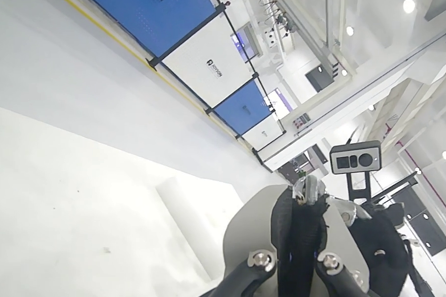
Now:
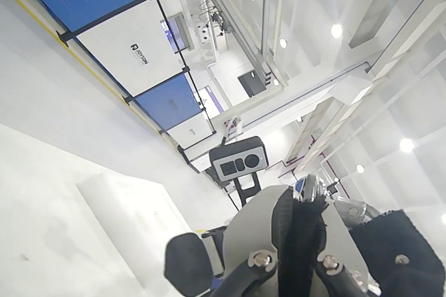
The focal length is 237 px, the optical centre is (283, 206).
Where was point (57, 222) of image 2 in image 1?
[137, 220]
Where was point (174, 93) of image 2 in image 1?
[247, 100]
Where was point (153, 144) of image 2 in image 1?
[230, 149]
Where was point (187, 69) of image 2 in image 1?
[256, 75]
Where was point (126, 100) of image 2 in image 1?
[207, 111]
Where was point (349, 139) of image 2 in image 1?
[431, 123]
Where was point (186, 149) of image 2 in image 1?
[259, 151]
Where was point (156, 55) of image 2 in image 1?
[229, 67]
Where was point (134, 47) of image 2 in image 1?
[210, 62]
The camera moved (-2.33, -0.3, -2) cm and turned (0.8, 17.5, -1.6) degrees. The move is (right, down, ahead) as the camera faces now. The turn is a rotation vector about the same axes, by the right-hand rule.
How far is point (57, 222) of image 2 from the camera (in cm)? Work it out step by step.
Same point in image 1: (137, 220)
Lens distortion: too large to triangulate
Depth by eye ≈ 27.4 cm
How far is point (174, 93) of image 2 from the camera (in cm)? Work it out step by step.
Same point in image 1: (247, 100)
Lens distortion: small
With the camera's turn undone = (247, 100) rotated by (-0.8, -17.5, 1.6) degrees = (171, 92)
Shift in x = 171 - 174 = -3 px, too small to triangulate
Depth by eye ≈ 407.1 cm
